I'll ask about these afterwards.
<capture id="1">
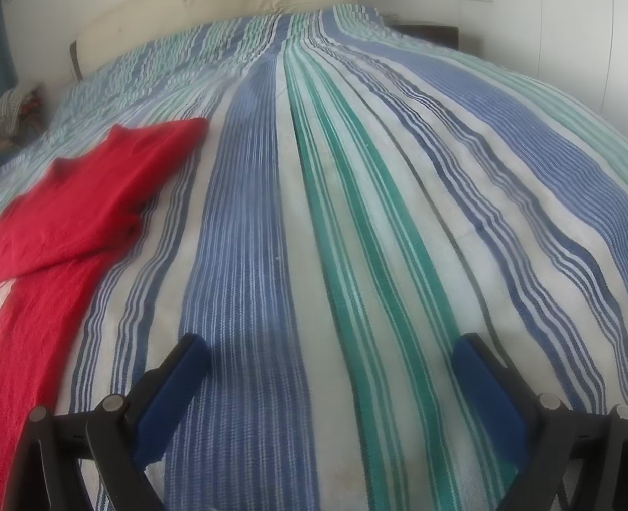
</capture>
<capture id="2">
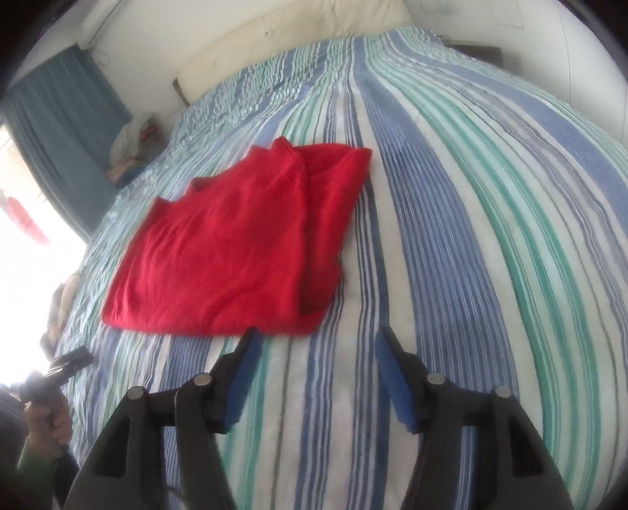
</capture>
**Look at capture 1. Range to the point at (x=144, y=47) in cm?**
111.3cm

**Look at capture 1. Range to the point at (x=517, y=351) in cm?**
8.7cm

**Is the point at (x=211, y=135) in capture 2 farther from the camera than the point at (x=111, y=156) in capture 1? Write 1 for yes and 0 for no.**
1

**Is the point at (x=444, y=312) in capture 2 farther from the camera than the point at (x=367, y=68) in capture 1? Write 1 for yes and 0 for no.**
0

